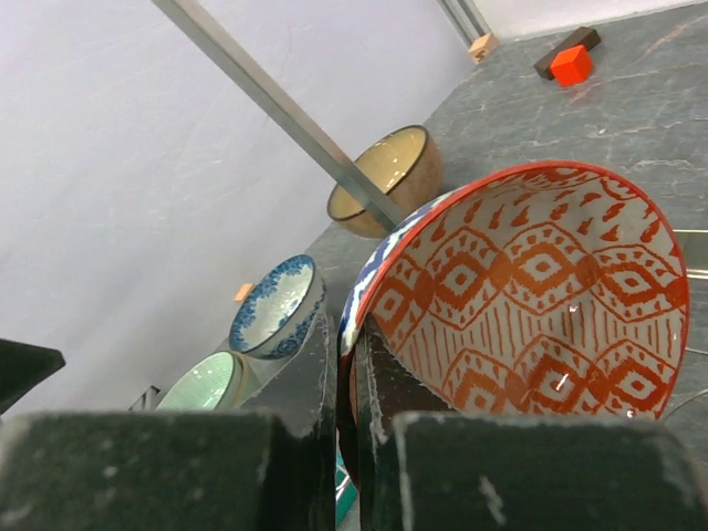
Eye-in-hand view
The surface at column 210, row 186 is at a depth of 64.8 cm.
Between the surface at column 322, row 35 and the surface at column 393, row 167, the one that lies farther from the camera is the surface at column 322, row 35.
The estimated depth of the surface at column 701, row 366 from the camera is 22.6 cm.
Of the two, the surface at column 679, row 216 and the surface at column 169, row 173, the one nearest the camera is the surface at column 679, row 216.
The real-world distance between the surface at column 62, row 214 and the surface at column 393, row 167 is approximately 41.7 cm.
Straight-line distance, the surface at column 169, row 173 to the surface at column 701, row 366: 59.6 cm.
The distance between the camera and the surface at column 62, row 214 comes out to 59.7 cm.
